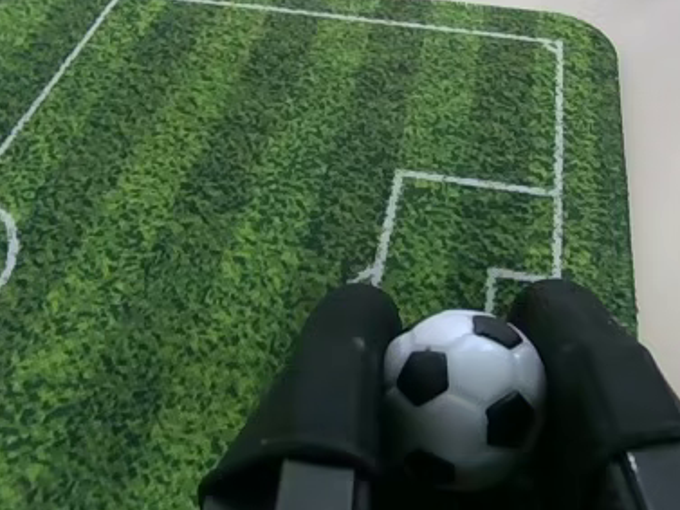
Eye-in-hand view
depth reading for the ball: 3 in
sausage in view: No
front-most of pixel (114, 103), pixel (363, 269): Pixel (363, 269)
